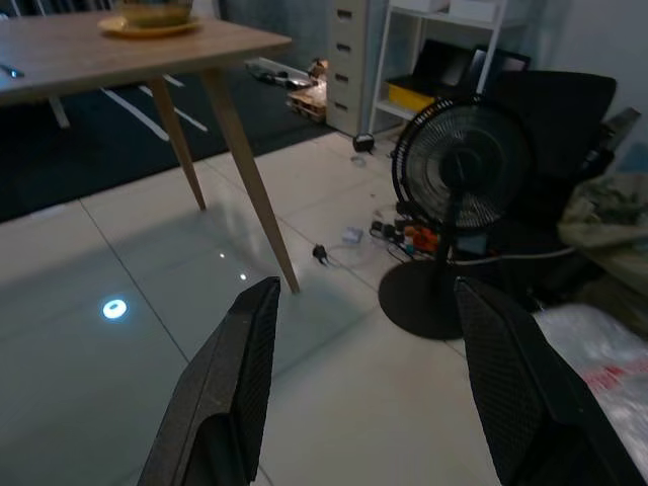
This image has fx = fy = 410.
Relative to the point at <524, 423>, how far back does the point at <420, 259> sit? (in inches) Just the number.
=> 49.3
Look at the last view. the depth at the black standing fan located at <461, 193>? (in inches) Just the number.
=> 37.5
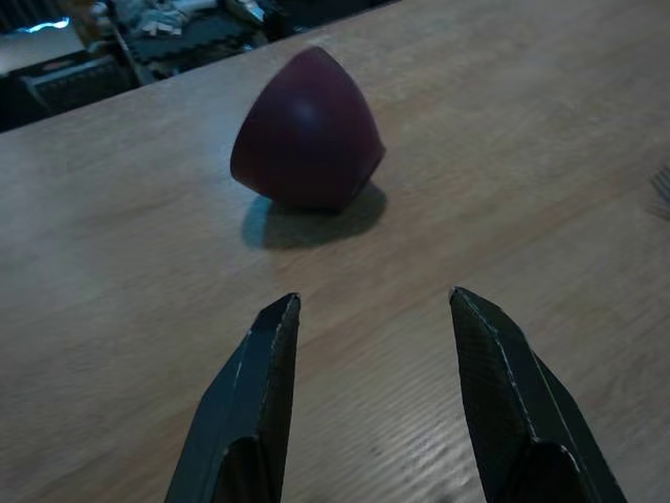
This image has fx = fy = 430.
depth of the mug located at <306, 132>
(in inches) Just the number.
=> 8.4
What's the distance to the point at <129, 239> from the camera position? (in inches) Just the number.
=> 10.2
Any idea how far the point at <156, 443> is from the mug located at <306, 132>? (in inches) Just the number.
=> 6.1
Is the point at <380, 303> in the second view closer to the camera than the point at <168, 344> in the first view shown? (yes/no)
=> Yes
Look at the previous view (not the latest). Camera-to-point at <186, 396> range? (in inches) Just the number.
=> 2.8
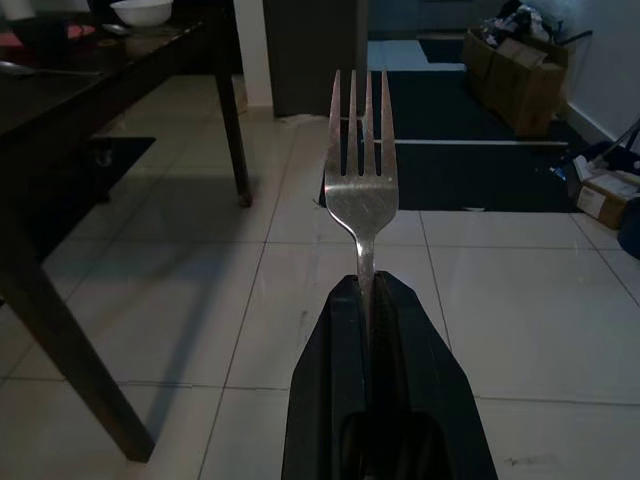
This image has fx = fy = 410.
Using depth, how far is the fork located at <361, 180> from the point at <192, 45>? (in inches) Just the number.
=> 37.9
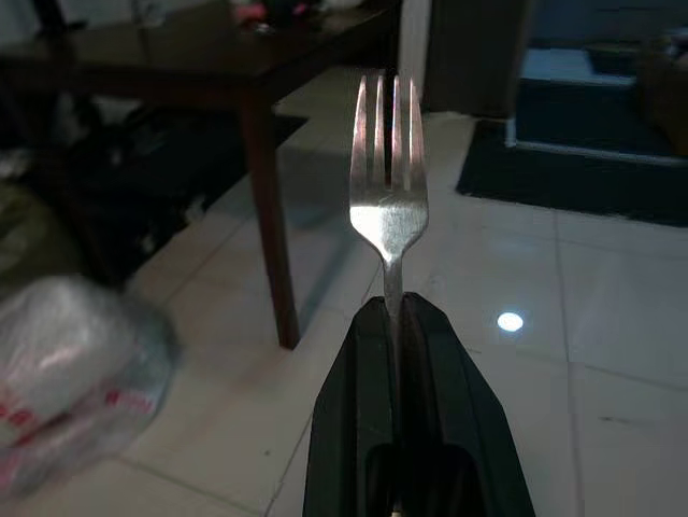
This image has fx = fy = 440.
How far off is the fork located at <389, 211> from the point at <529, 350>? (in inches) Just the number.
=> 42.5
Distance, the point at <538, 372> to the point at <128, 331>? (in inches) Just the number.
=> 36.7
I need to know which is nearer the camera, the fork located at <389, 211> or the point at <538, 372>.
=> fork located at <389, 211>
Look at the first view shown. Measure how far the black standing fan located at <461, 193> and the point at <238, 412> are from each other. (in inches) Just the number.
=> 37.5
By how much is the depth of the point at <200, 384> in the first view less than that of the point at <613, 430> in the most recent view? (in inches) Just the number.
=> 32.9
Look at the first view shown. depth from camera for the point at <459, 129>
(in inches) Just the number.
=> 35.6
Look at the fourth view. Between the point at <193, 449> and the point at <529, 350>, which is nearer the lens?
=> point at <193, 449>
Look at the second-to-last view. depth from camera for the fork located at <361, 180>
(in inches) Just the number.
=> 4.8
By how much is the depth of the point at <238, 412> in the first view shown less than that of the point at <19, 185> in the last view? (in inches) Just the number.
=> 36.9
